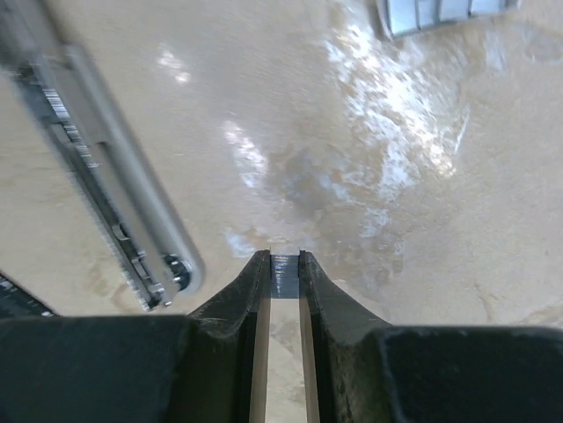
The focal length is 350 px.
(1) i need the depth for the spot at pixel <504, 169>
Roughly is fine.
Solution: 187 millimetres.
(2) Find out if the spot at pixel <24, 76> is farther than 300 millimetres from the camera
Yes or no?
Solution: No.
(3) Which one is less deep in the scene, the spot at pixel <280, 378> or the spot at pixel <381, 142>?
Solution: The spot at pixel <381, 142>.
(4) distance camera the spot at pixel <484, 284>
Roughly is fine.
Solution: 217 millimetres.
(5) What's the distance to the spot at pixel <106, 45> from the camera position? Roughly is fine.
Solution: 172 millimetres.
